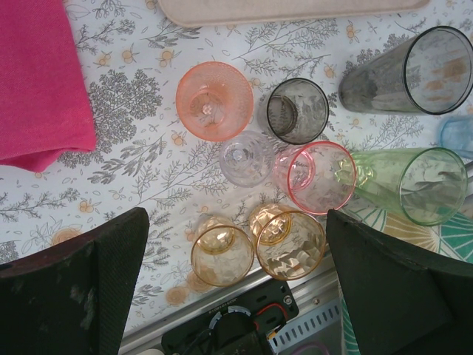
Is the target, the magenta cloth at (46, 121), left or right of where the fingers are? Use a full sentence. In this image, the magenta cloth sits on the gripper's left.
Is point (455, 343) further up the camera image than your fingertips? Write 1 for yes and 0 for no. 0.
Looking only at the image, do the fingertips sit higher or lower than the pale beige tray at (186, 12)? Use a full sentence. In the image, the fingertips appear lower than the pale beige tray at (186, 12).
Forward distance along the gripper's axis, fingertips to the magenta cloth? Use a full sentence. For the fingertips to be even with the magenta cloth, the arm must advance 0.167 metres.
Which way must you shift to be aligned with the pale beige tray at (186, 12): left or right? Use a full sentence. For alignment with the pale beige tray, the direction of travel is left.
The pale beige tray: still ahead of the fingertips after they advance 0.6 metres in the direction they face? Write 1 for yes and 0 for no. 0
